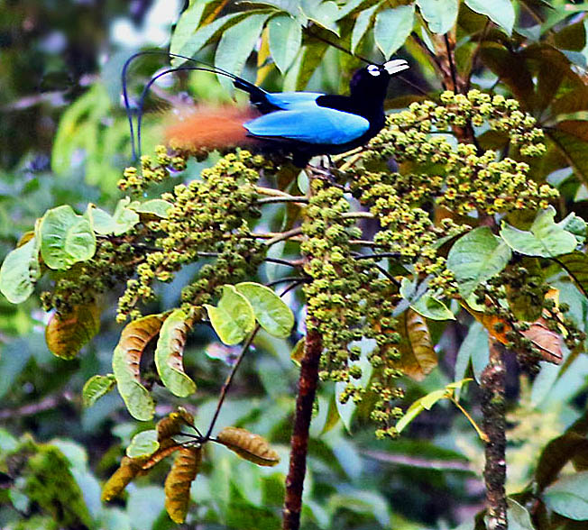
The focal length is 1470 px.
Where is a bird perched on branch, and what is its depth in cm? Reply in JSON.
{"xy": [285, 117], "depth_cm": 167.2}
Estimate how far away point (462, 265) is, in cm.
155.4
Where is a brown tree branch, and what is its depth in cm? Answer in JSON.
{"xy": [495, 436], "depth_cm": 173.5}
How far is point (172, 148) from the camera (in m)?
1.670
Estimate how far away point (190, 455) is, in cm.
170.7
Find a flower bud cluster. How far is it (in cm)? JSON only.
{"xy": [348, 304], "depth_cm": 151.9}
